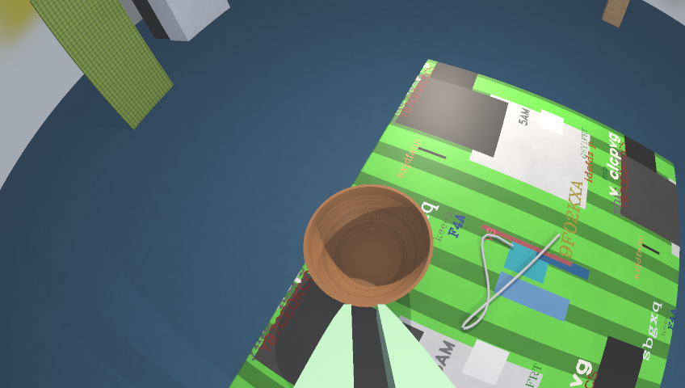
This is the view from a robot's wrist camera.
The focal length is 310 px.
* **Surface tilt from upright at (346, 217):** 29°
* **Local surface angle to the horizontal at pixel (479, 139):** 0°
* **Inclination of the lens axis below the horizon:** 60°
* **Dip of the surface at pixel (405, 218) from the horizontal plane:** 64°
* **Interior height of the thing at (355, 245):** 6 cm
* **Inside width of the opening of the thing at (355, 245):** 12 cm
